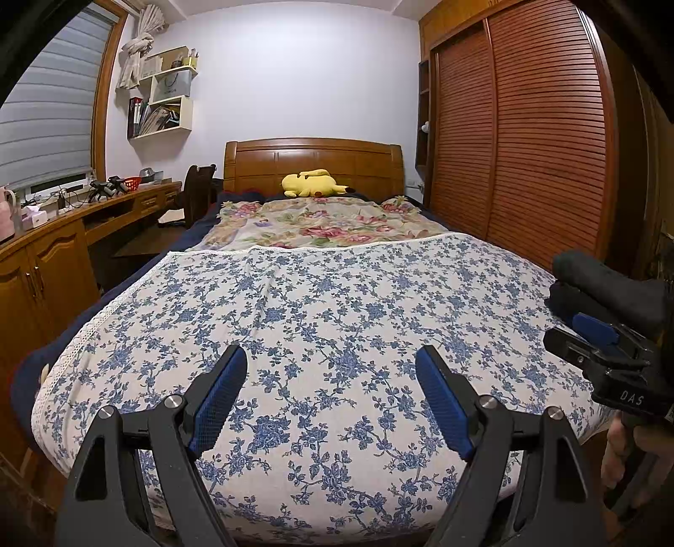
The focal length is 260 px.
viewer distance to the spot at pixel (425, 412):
0.3 m
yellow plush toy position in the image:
(312, 185)
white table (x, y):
not found
